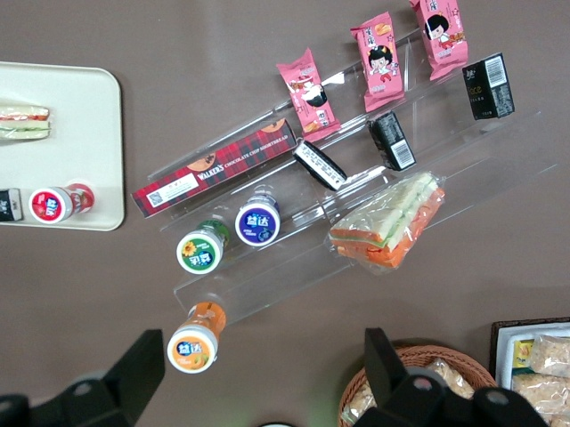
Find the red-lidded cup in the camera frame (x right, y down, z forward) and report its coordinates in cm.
(-34.6, -1.5, 50.3)
